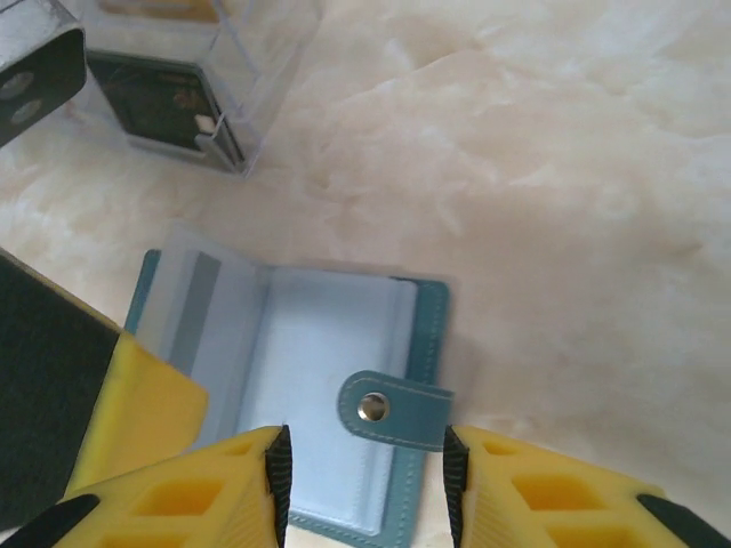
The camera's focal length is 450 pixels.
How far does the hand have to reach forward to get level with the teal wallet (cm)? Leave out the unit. 8.5
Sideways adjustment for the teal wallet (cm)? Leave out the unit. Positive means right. -1.7
